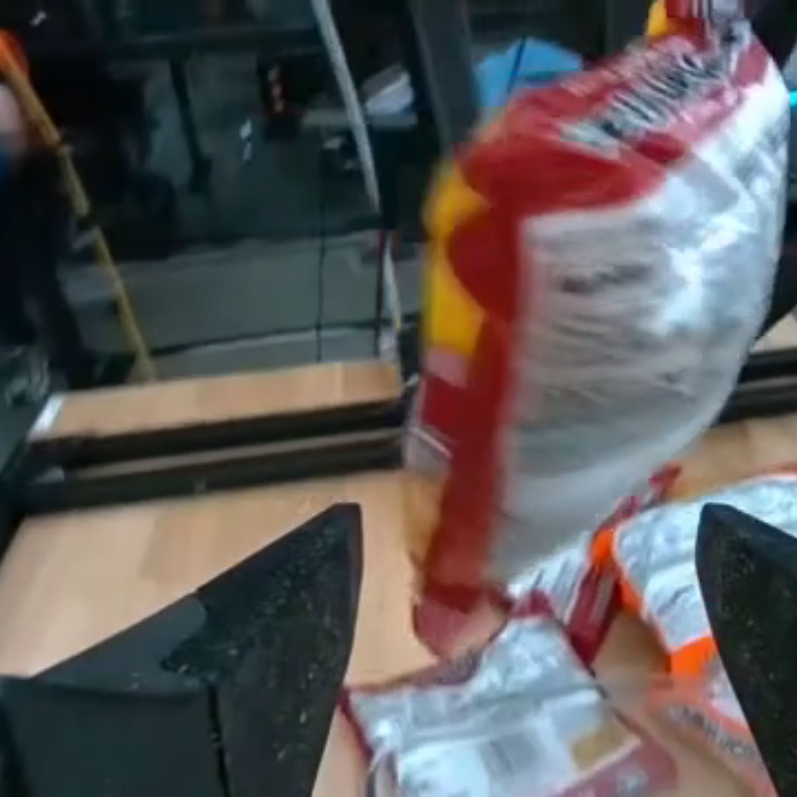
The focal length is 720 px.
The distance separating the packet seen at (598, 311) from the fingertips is 39mm.
